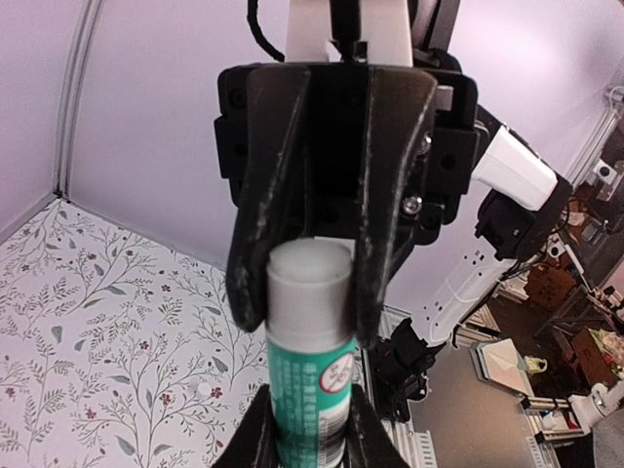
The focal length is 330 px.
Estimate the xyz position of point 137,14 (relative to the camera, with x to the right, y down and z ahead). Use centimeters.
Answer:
(-30.2, -38.0, 44.9)

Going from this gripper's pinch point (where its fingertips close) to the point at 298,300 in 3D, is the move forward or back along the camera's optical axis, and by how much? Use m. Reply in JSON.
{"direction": "back", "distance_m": 0.039}

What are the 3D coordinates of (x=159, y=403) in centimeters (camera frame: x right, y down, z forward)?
(-19.9, 23.1, 37.0)

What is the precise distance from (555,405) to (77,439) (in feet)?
3.587

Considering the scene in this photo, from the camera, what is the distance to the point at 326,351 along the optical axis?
5.8 cm

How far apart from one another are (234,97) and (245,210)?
74 mm

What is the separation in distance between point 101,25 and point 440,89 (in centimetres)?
63.8

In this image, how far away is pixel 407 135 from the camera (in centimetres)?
7.4

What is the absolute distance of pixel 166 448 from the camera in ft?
1.059

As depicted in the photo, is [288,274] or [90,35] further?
[90,35]

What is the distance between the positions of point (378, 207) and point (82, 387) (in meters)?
0.456

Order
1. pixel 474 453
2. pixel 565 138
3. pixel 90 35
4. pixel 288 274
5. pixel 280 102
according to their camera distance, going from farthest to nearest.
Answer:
pixel 565 138 > pixel 474 453 > pixel 90 35 > pixel 280 102 > pixel 288 274

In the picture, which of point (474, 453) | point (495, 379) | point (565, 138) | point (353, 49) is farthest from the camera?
point (495, 379)

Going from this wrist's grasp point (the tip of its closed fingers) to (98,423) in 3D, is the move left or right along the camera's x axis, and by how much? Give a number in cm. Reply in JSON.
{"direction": "left", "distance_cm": 25.8}

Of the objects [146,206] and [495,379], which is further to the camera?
[495,379]

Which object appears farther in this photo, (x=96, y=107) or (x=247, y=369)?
(x=96, y=107)

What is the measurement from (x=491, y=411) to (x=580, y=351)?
209.7 cm

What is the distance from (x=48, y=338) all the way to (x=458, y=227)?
78.7cm

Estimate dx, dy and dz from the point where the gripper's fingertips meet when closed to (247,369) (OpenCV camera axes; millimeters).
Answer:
(-97, 166, 389)

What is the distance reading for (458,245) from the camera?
27.88 inches

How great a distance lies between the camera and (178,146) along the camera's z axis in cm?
57.7

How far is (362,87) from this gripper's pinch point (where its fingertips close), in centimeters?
10.0

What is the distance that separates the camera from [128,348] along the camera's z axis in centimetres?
41.1

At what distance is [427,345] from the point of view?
48.0 cm

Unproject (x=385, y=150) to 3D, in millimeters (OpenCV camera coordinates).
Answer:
(17, -17, 71)

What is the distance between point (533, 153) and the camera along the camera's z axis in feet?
0.951

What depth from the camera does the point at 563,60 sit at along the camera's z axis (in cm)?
46.6
